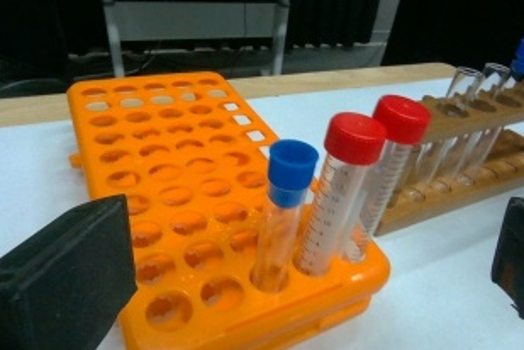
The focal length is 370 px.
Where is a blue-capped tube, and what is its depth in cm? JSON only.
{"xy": [294, 155], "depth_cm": 12.1}
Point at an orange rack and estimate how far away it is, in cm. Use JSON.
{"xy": [173, 138], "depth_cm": 24.1}
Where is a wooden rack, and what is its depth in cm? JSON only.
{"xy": [521, 162], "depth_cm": 34.8}
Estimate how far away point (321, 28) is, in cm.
235.5
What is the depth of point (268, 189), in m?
0.13
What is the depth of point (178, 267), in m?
0.16
